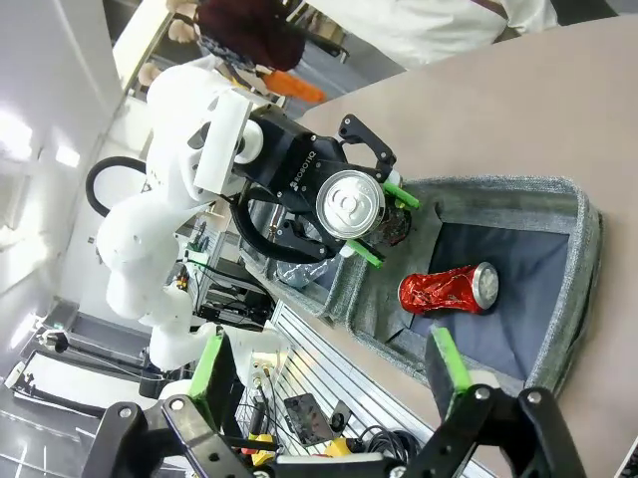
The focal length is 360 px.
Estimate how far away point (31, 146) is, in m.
2.401
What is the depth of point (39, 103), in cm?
222.7
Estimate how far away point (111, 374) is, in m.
3.758
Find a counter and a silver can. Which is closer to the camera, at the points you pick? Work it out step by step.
Counter: at (558, 111), depth ≈ 37.4 cm
Silver can: at (351, 202), depth ≈ 29.2 cm
Depths: 29.2 < 37.4
Closer to the camera: silver can
